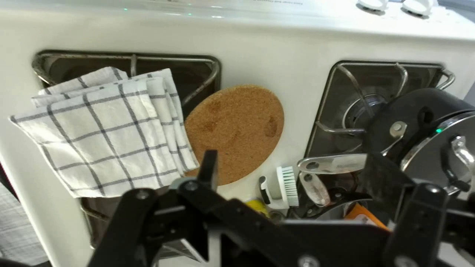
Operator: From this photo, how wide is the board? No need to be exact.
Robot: approximately 14 centimeters
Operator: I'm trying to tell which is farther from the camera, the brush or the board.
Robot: the brush
